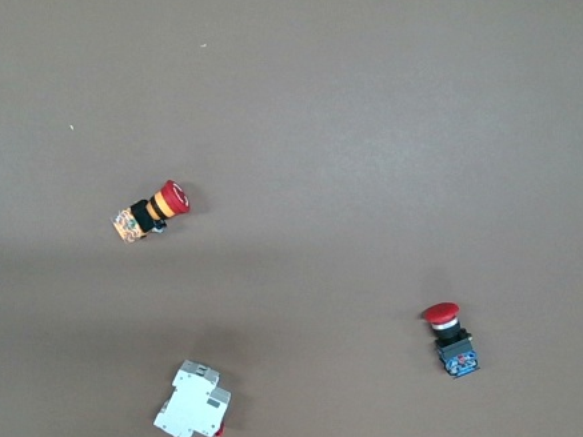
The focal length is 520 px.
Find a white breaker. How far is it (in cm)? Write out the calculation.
Location: (196, 407)
Edge pixels: (173, 393), (224, 416)
Size in pixels = √((224 - 173)² + (416 - 393)²) = 56 px
Physical size ≈ 6.1 cm
Depth = focal length × physical size / size in pixels = 520 × 6.1 / 56 = 56.6 cm
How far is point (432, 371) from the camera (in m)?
0.591
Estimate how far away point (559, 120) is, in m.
0.543
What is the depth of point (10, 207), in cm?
56.9
